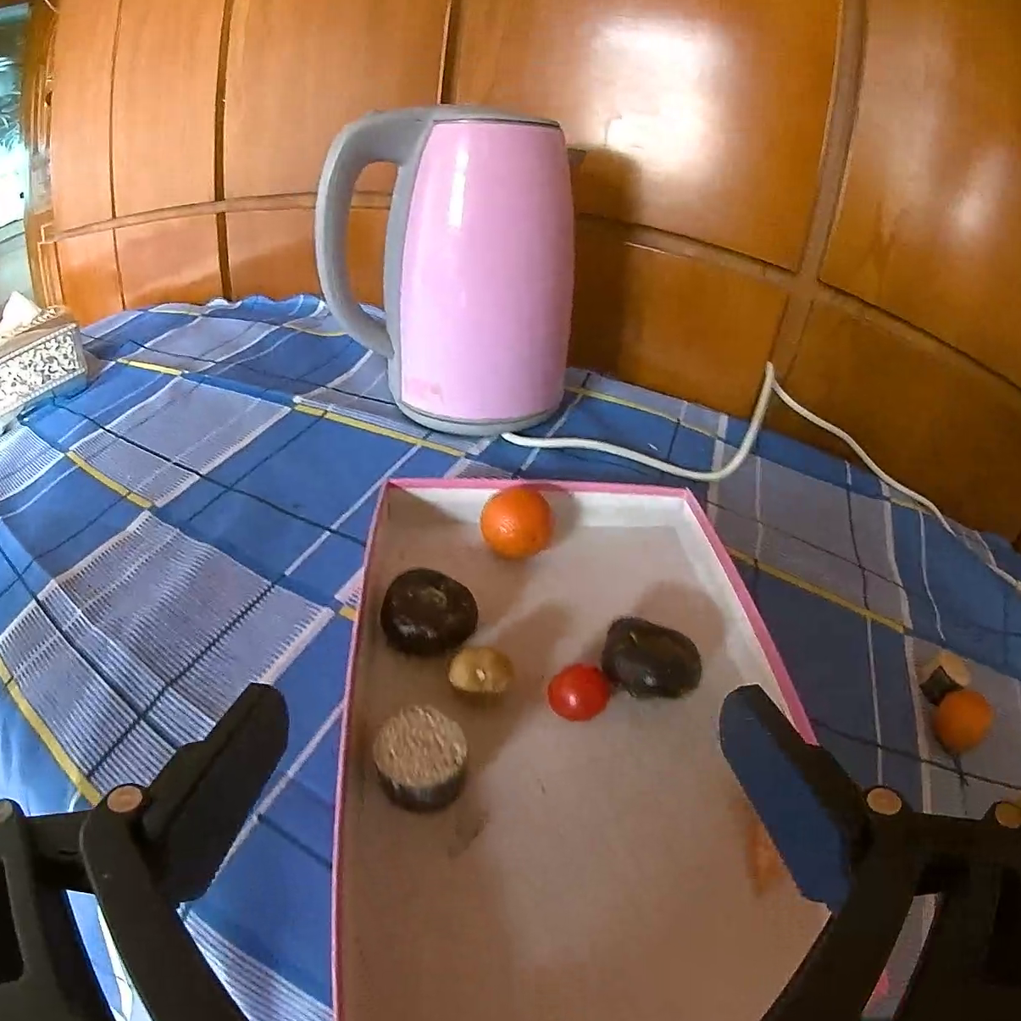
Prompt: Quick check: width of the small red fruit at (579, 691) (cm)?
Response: About 3 centimeters, judging by the image.

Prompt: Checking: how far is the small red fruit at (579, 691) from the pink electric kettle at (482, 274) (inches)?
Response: Roughly 11 inches.

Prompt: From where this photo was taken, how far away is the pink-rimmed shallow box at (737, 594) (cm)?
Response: It's roughly 25 centimeters from the lens.

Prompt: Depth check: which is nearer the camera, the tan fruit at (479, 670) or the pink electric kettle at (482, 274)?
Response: Looks like the tan fruit.

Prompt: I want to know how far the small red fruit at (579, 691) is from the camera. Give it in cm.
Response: Estimated at 21 centimeters.

